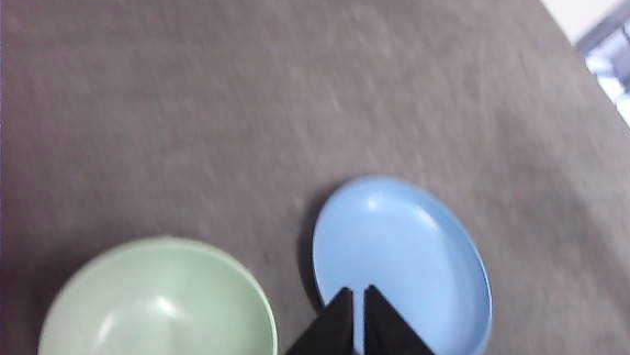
Input: Under 18 centimetres from my fingertips to the blue plate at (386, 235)?
Output: no
Input: Under 50 centimetres from my fingertips to the green bowl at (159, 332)?
Output: yes
